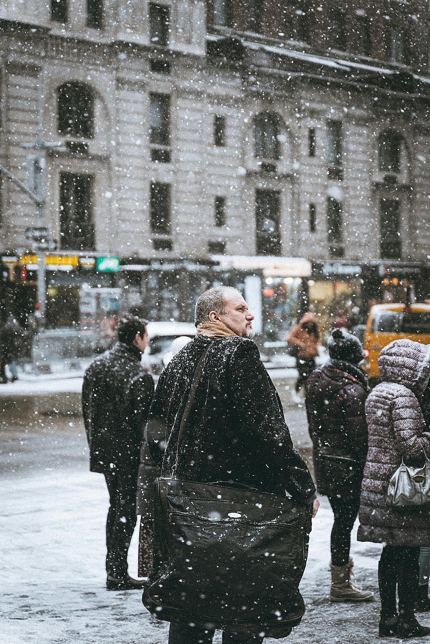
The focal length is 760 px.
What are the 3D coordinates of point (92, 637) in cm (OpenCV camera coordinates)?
(-65, 167, 402)

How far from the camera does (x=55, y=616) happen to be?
433cm

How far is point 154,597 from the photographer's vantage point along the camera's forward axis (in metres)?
2.61

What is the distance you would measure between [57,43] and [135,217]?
22.9 ft

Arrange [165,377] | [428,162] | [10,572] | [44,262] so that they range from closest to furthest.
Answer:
[165,377]
[10,572]
[44,262]
[428,162]

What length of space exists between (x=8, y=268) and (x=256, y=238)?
11.0m

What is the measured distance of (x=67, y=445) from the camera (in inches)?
432

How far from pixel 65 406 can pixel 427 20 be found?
26.3m

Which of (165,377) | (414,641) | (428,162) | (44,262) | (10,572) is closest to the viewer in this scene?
(165,377)

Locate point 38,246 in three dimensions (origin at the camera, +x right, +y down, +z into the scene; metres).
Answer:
(-5.16, -2.21, 22.06)

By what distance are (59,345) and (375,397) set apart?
63.5 ft

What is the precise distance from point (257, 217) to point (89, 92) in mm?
8839

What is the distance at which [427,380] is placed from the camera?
403 centimetres

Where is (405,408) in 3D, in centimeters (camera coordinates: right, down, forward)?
(99, 45, 393)

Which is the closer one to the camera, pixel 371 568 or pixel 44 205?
pixel 371 568

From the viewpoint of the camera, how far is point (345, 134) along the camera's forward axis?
35.7m

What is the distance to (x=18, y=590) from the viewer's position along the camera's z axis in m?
4.76

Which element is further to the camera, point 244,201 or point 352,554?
point 244,201

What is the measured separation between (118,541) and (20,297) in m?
23.7

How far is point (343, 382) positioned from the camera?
4.68m

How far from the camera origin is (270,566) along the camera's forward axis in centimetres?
253

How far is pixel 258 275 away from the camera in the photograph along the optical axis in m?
31.0

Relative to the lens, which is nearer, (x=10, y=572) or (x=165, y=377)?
(x=165, y=377)
